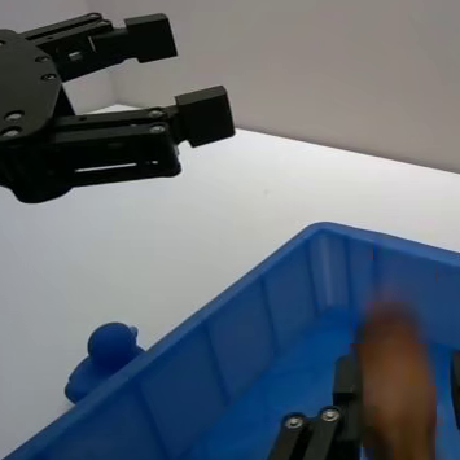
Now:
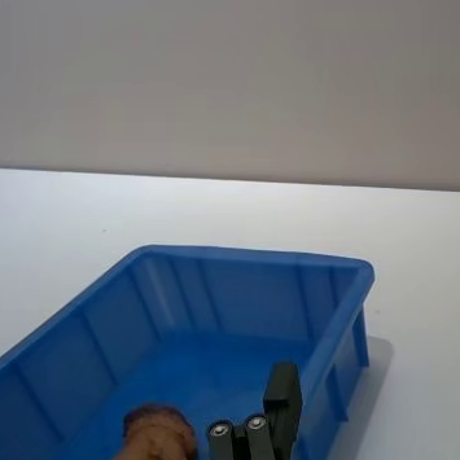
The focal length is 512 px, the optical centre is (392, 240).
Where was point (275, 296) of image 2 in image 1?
[446, 297]
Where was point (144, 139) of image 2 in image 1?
[311, 106]
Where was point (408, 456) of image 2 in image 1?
out of view
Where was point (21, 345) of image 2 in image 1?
[211, 304]
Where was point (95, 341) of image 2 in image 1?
[268, 309]
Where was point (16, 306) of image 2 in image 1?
[187, 252]
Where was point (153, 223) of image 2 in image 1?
[312, 192]
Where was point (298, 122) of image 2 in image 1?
out of view
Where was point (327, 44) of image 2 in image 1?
out of view
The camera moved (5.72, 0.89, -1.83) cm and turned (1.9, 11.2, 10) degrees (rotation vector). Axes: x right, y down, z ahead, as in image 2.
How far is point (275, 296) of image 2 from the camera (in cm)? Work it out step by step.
In image 1: (446, 297)
Lens distortion: small
With the camera's turn undone = (446, 297) rotated by (-1.9, -11.2, -10) degrees = (357, 312)
Shift in x = 357 − 275 = 82 px
Pixels from centre = 357 − 392 = -35 px
Depth = (focal length × move right − pixels from centre × move ahead) / shift = (512 × 5.72 − (-35) × (-1.83)) / 82 = (2928.64 − 64.05) / 82 = 2864.59 / 82 = 34.9 cm
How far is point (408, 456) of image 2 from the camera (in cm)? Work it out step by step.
In image 1: out of view, so can't triangulate
Depth ≈ 28.5 cm
